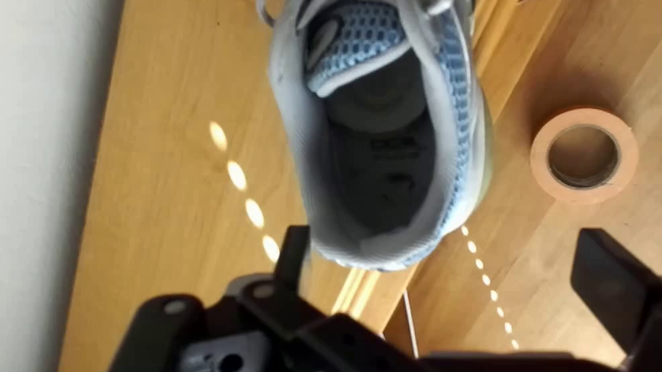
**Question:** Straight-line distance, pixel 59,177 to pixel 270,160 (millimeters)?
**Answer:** From pixel 59,177 to pixel 270,160 it is 207 mm.

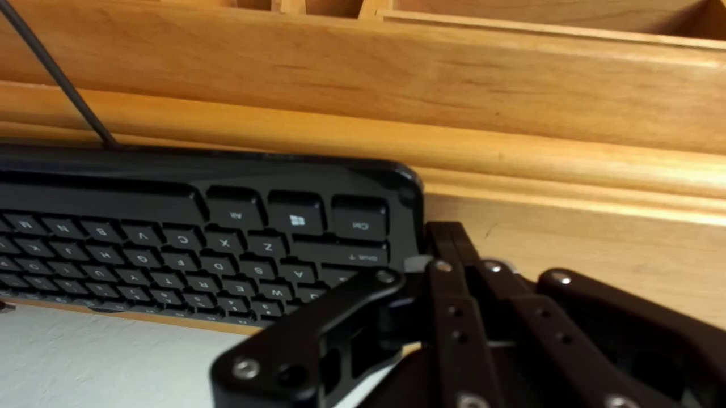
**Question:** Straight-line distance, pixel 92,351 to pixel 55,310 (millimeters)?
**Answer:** From pixel 92,351 to pixel 55,310 it is 61 mm.

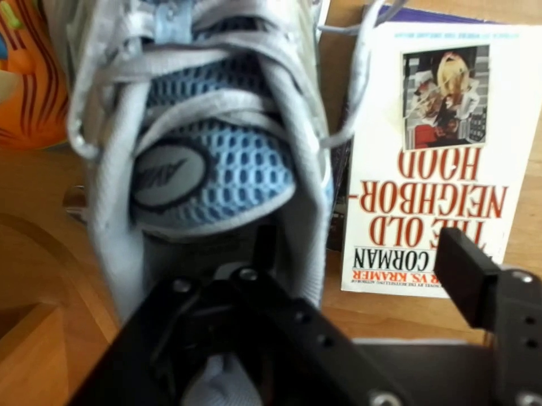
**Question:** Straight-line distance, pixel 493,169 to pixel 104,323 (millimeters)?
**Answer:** From pixel 493,169 to pixel 104,323 it is 343 mm.

